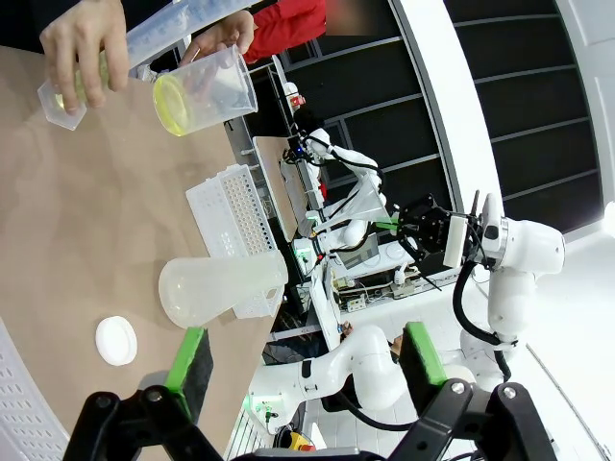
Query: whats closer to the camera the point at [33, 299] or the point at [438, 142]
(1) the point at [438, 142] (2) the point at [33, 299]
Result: 2
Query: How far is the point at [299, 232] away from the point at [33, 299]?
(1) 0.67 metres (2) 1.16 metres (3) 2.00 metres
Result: 3
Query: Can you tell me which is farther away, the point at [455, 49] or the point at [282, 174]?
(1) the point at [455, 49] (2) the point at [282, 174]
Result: 1
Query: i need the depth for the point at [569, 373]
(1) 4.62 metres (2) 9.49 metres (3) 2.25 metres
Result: 3
